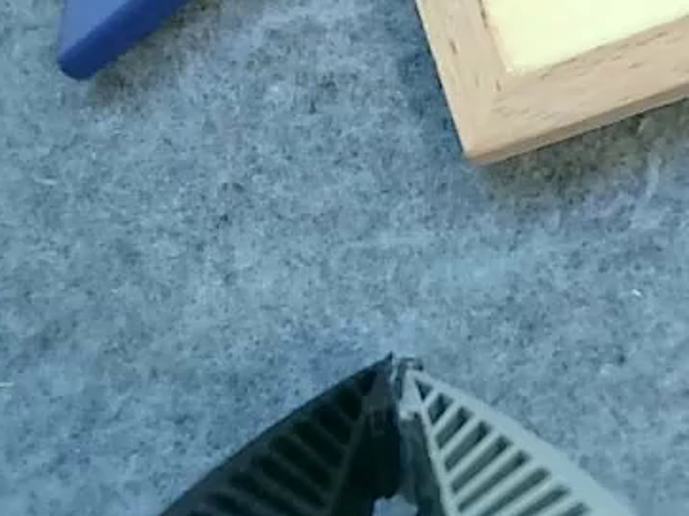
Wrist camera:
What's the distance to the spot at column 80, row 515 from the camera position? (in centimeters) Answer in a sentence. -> In camera coordinates, the spot at column 80, row 515 has a depth of 14.7 centimeters.
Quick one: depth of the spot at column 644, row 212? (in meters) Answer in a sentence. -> The spot at column 644, row 212 appears at a camera distance of 0.125 meters.
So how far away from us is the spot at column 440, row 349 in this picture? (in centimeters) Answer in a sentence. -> Seen from the camera, the spot at column 440, row 349 lies at a depth of 13.2 centimeters.
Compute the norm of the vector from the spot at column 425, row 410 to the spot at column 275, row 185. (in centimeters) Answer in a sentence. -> The distance of the spot at column 425, row 410 from the spot at column 275, row 185 is about 4.7 centimeters.
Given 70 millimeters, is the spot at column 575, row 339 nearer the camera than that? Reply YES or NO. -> NO
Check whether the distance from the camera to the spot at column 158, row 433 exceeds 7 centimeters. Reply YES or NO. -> YES
